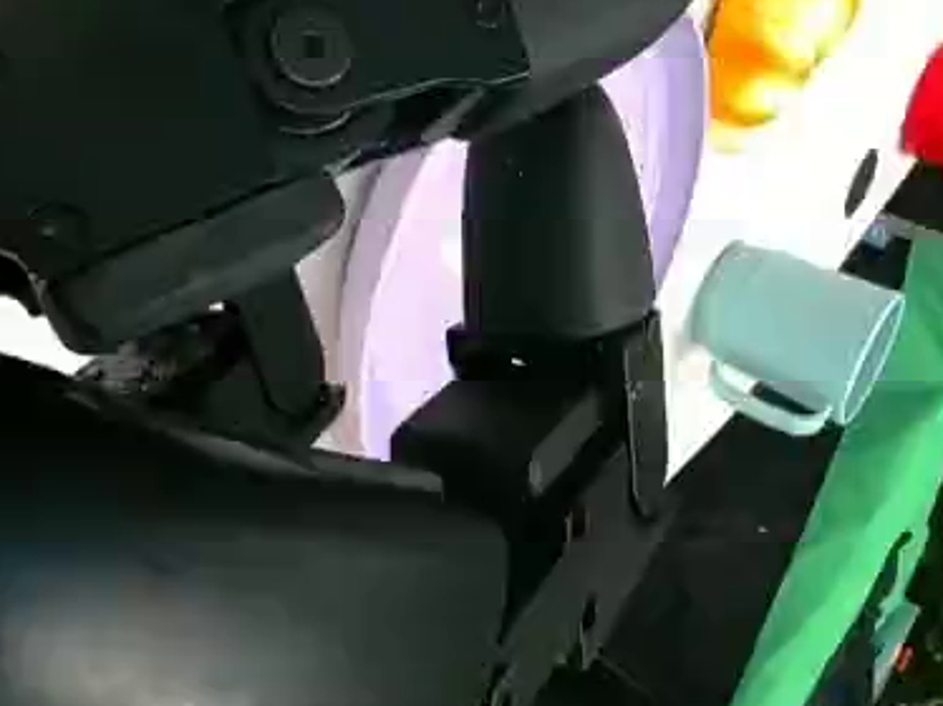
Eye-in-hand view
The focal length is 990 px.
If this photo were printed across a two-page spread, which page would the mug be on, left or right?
Right
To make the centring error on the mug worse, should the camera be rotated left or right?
Left
